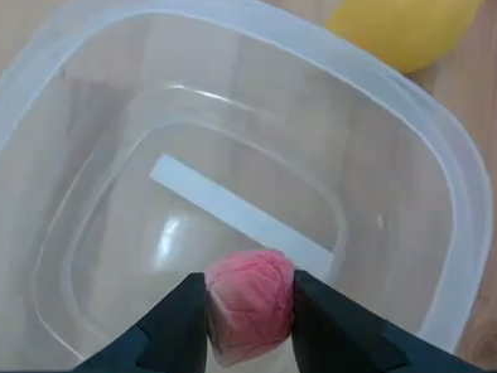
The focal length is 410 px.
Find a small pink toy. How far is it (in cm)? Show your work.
Pixel: (250, 277)
Edge pixels: (247, 251), (255, 356)
Apparent size = √((255 − 247)² + (356 − 251)²) = 105 px
Actual size ≈ 2.7 cm
Distance = focal length × actual size ÷ apparent size = 410 × 2.7 ÷ 105 = 10.5 cm
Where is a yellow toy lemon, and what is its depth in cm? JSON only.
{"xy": [404, 24], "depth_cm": 14.6}
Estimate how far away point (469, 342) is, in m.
0.165
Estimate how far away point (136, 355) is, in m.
0.063
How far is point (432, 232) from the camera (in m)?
0.170
